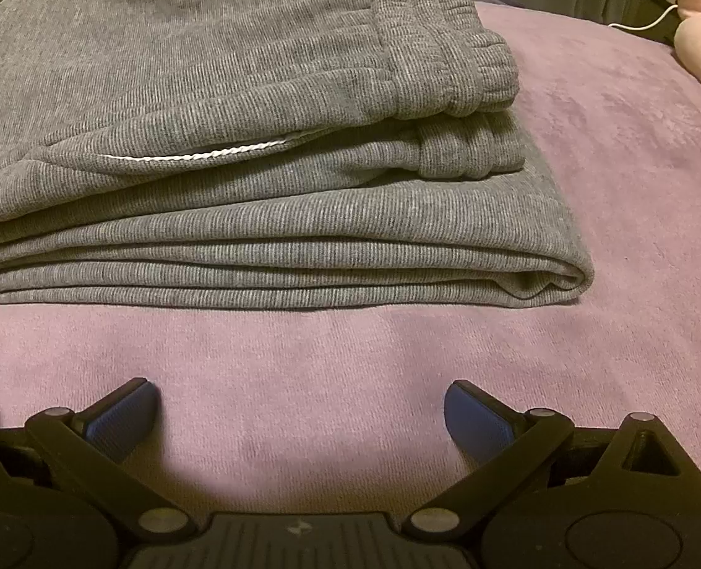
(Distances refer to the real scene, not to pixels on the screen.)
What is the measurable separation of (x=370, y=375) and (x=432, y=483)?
4.2cm

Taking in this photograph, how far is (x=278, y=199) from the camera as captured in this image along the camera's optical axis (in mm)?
156

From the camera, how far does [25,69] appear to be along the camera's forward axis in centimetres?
15.7

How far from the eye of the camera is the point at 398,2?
19.1 cm

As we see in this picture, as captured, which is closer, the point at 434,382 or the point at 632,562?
the point at 632,562

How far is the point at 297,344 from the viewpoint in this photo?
159 mm

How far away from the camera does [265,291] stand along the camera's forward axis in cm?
16.6

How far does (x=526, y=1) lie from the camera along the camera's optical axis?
1.071 m

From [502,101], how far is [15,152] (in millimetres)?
196

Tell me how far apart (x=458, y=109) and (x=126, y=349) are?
0.505 ft

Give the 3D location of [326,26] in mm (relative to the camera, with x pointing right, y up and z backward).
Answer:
(-9, 124, -195)

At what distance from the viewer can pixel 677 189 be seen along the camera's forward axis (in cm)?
23.1

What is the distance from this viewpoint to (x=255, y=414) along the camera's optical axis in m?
0.143

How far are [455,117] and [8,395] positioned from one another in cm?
20.6

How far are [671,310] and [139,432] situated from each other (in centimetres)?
21.6

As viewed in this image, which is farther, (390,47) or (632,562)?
(390,47)

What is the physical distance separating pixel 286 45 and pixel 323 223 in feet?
0.310

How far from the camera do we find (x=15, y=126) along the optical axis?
14.5cm

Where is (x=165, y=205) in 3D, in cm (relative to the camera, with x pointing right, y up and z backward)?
(-6.5, 2.8, -15.2)

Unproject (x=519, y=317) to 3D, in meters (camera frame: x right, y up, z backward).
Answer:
(0.065, -0.013, -0.169)
